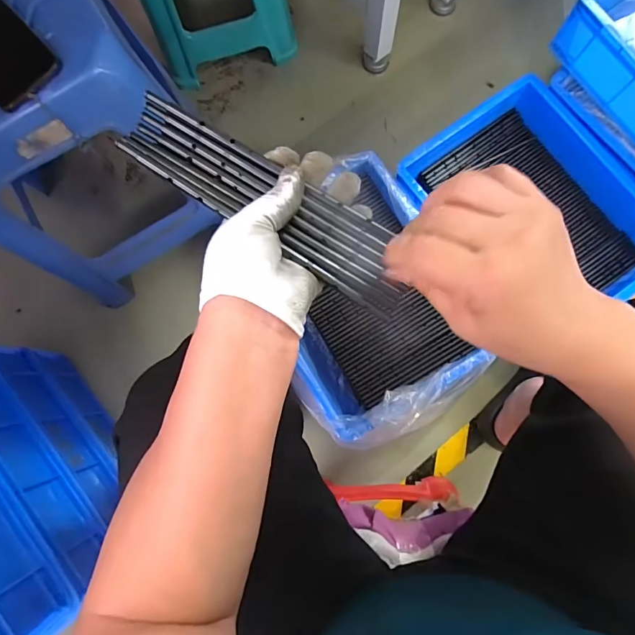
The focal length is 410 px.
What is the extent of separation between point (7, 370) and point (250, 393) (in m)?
0.576

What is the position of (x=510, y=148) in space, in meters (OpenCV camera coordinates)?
(0.374, -0.328, 0.795)

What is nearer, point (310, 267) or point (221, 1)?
point (310, 267)

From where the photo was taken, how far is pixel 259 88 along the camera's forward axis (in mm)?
869

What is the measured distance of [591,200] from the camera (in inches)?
30.43

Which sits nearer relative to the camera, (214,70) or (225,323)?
(225,323)

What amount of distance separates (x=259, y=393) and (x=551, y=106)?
2.616 feet

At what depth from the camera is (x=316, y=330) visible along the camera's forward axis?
0.773m

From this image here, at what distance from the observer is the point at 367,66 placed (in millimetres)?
865

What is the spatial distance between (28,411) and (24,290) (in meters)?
0.337

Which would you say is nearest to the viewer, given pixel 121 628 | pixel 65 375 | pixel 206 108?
pixel 121 628

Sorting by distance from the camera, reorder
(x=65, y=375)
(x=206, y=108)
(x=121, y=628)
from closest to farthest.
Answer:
1. (x=121, y=628)
2. (x=65, y=375)
3. (x=206, y=108)

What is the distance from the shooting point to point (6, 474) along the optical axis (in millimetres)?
493

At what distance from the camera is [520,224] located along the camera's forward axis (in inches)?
8.27

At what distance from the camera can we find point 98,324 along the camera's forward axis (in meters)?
0.820

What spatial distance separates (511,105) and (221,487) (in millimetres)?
850

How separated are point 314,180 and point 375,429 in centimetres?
44.9

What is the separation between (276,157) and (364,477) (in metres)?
0.618

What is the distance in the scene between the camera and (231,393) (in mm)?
243

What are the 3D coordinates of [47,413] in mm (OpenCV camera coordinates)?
(-410, 146, 625)

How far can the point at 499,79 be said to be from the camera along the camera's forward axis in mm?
846

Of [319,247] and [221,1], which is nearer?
[319,247]

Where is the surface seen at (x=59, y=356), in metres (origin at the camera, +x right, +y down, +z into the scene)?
(-0.480, 0.072, 0.762)
